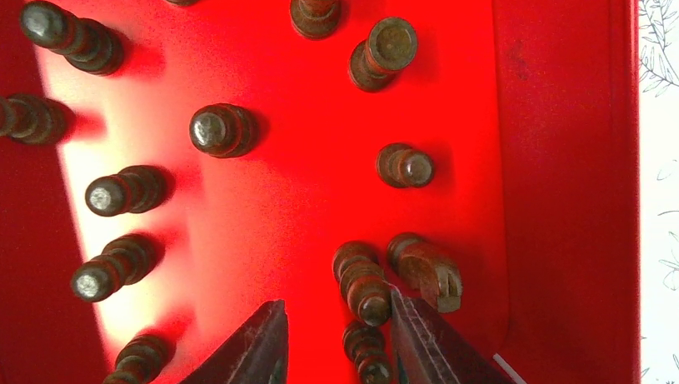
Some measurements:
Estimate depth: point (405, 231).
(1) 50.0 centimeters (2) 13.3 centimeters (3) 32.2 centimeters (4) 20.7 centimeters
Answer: (2)
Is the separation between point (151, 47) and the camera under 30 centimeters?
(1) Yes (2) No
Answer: (1)
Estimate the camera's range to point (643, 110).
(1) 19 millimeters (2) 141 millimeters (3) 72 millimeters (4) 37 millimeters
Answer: (2)
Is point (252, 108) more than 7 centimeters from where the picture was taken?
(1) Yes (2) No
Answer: (1)
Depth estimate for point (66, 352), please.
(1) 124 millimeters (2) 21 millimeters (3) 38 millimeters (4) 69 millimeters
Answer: (1)
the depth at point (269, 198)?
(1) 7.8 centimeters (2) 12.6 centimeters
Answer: (2)
